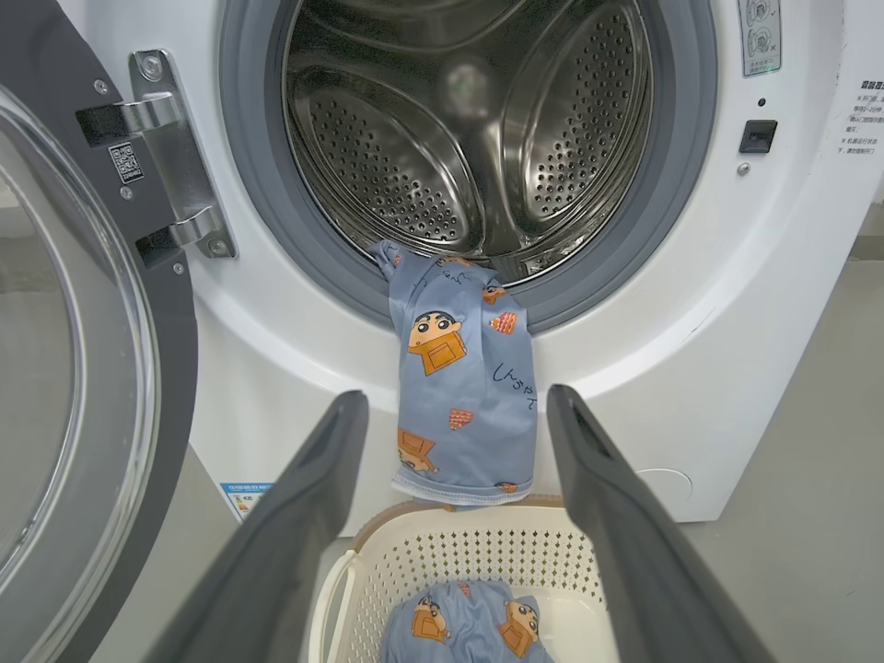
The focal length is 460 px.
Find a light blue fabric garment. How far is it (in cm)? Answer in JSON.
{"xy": [460, 323], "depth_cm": 36.3}
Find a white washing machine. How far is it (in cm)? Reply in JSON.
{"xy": [653, 247], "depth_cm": 34.9}
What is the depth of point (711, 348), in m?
0.383
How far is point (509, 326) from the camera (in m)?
0.369
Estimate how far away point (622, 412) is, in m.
0.424
